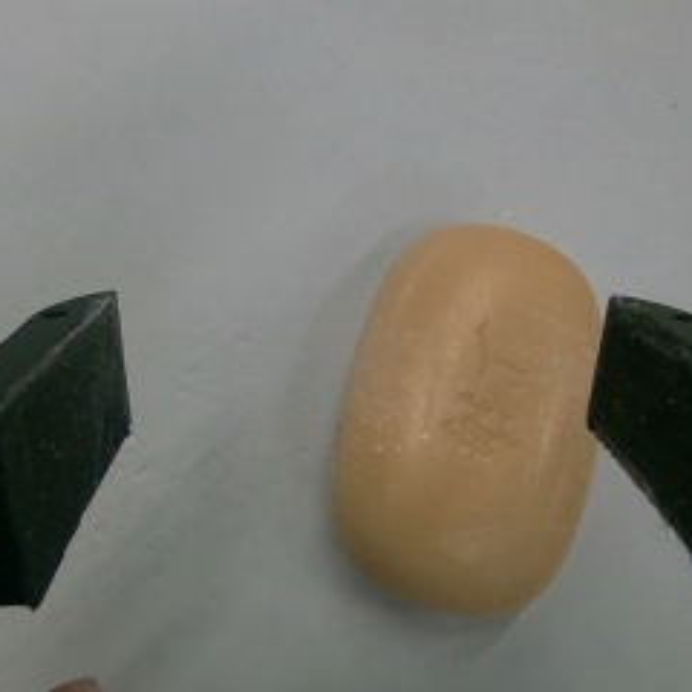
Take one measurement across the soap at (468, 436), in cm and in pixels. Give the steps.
Physical span ≈ 9.0 cm
Edge pixels: (428, 607), (516, 231)
Apparent span = √((516 - 428)² + (607 - 231)²) = 386 px
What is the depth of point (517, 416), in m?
0.134
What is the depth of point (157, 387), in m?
0.160
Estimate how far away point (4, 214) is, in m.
0.171
